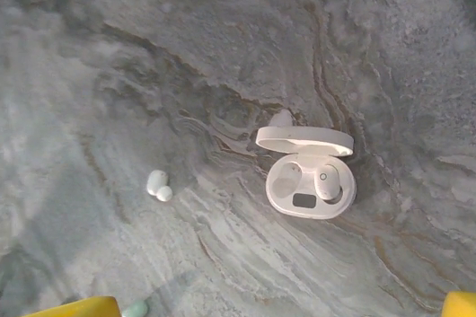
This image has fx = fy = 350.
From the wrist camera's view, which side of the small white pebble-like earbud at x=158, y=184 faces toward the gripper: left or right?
Right.
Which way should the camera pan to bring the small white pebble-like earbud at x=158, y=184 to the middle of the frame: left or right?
Left.
